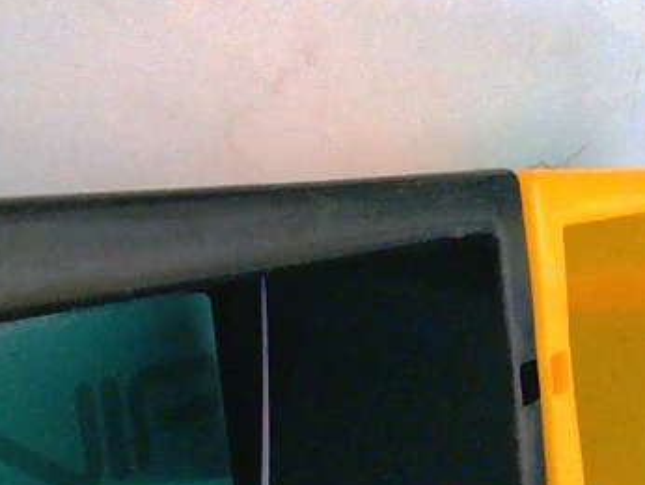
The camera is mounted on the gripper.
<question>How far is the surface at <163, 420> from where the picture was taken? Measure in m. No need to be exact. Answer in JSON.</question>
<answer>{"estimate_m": 0.14}</answer>
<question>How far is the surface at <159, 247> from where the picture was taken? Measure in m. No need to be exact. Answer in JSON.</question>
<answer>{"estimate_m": 0.07}</answer>
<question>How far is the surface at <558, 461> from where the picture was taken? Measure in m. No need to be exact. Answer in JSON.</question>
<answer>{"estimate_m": 0.12}</answer>
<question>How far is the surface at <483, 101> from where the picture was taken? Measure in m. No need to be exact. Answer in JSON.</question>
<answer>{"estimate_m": 0.27}</answer>
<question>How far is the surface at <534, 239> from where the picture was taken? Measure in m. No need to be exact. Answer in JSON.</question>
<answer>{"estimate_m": 0.12}</answer>
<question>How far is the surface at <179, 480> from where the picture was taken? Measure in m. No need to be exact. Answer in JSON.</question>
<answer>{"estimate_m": 0.14}</answer>
